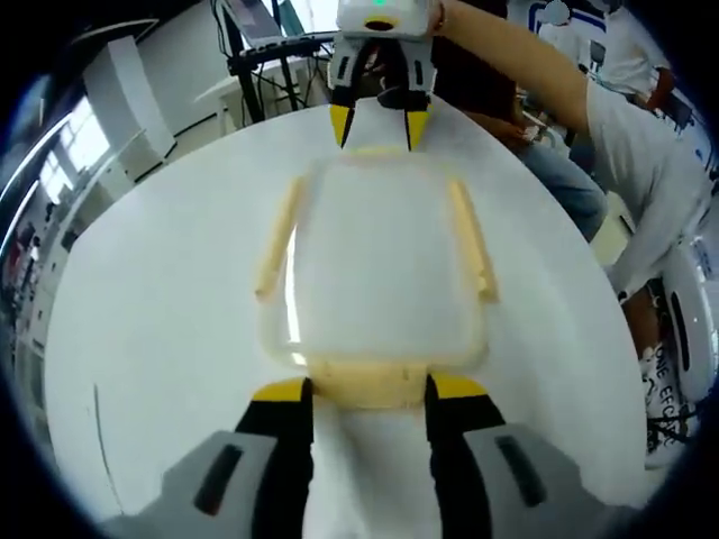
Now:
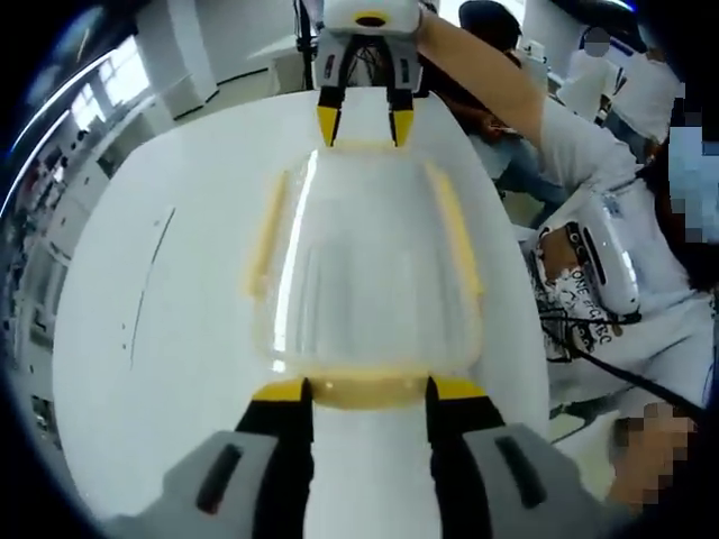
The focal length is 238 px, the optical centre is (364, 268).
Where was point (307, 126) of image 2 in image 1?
[238, 202]
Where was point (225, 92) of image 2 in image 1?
[182, 144]
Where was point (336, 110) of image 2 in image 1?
moved
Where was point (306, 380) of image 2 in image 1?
on the gripper
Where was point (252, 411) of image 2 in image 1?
on the gripper
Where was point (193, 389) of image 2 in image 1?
out of view
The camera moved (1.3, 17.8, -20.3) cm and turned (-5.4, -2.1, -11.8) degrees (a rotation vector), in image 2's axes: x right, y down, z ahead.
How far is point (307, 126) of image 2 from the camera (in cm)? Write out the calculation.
Match in image 1: (238, 202)
Lens distortion: too large to triangulate
Depth ~ 41.4 cm
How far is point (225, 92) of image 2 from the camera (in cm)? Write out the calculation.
Match in image 1: (182, 144)
Lens distortion: too large to triangulate
Depth ~ 251.9 cm
